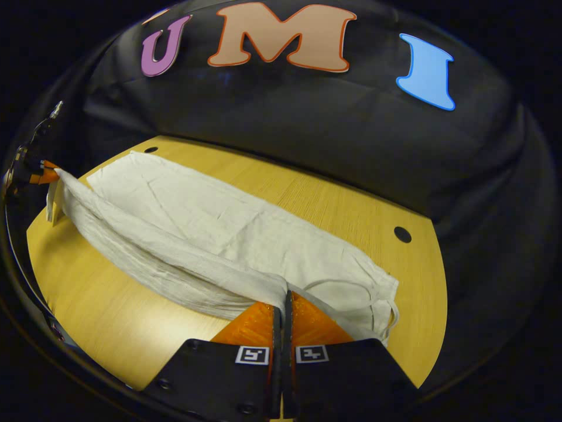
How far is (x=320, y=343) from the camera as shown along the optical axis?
7.3 cm

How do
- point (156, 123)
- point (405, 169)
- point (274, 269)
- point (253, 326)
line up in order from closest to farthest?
point (253, 326)
point (274, 269)
point (405, 169)
point (156, 123)

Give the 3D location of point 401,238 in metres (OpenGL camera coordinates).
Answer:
(0.288, -0.073, -0.375)

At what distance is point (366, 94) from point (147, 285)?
0.566m

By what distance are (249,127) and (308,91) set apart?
0.194m

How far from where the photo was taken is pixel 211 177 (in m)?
0.419

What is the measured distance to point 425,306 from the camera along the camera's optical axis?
0.775 ft

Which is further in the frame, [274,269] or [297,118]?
[297,118]

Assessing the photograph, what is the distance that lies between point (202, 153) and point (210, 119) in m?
0.122

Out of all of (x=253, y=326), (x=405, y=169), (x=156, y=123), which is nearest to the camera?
(x=253, y=326)

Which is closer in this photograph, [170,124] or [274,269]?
[274,269]

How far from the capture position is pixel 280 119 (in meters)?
0.412

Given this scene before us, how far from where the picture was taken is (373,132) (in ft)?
1.172

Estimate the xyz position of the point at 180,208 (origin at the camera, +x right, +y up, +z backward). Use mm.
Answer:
(-196, 6, -326)

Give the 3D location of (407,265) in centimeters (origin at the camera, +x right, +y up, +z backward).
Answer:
(26.9, -13.0, -31.5)

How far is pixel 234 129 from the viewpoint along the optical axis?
472 millimetres

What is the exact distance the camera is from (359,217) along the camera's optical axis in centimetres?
40.9

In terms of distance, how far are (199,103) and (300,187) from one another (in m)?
0.411

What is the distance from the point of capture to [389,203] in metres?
0.477

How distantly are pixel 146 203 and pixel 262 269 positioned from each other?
0.289m

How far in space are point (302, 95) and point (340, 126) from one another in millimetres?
118

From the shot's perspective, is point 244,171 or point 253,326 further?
point 244,171

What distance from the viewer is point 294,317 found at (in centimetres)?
10.3
